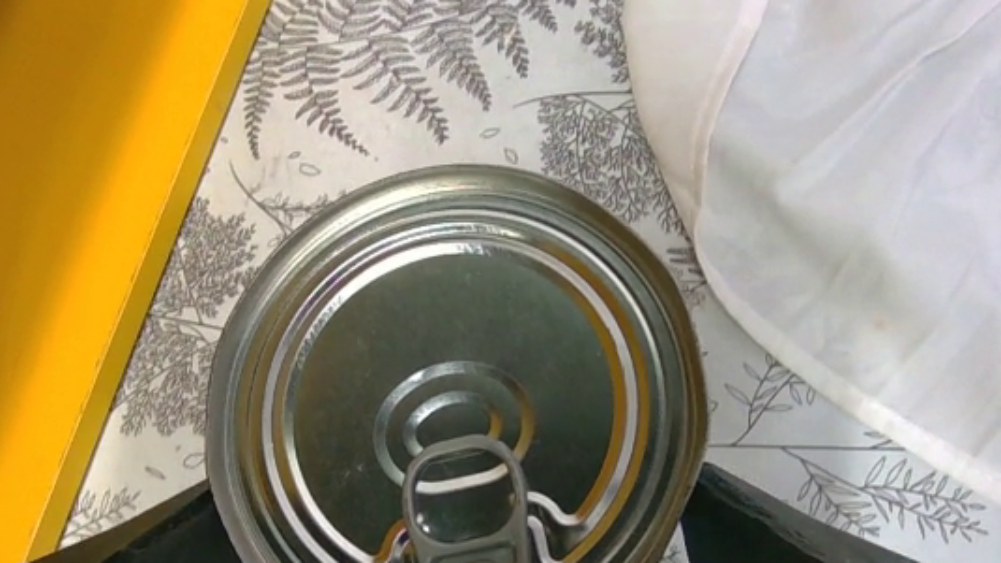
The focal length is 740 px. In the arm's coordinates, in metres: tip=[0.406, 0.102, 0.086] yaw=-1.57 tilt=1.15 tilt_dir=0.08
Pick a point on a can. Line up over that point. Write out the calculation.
Can: at (457, 433)
Going straight down, the gripper lands at: (471, 481)
Gap right in the image ≈ 0.006 m
Gap up in the image ≈ 0.001 m
Image right, in the arm's axes = (cos(yaw), sin(yaw)) = (cos(-1.57), sin(-1.57)) = (0.001, -1.000)
Image up, in the arm's axes = (-sin(yaw), cos(yaw)) = (1.000, 0.001)
Move = gap right · image right + gap up · image up = 0.006 · (0.001, -1.000) + 0.001 · (1.000, 0.001) = (0.001, -0.006) m
Goal = tip + move = (0.406, 0.102) + (0.001, -0.006) = (0.407, 0.096) m
Distance to move = √(0.001² + (-0.006)²) = 0.006 m
Lined up already (within 0.02 m)? 0.006 < 0.02, so yes
